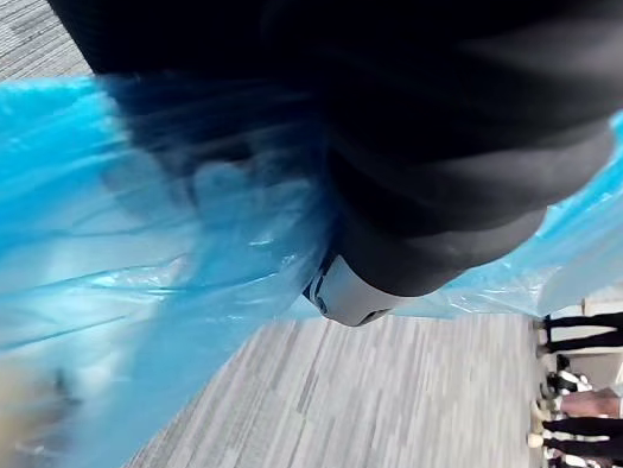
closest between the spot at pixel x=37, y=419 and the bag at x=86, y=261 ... bag at x=86, y=261
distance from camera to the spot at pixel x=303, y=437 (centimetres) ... 93
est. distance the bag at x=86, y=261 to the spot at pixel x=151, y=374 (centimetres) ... 3
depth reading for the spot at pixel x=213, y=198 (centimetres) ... 8
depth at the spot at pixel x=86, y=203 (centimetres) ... 7
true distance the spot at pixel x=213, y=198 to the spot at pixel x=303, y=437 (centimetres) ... 102
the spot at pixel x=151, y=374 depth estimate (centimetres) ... 9
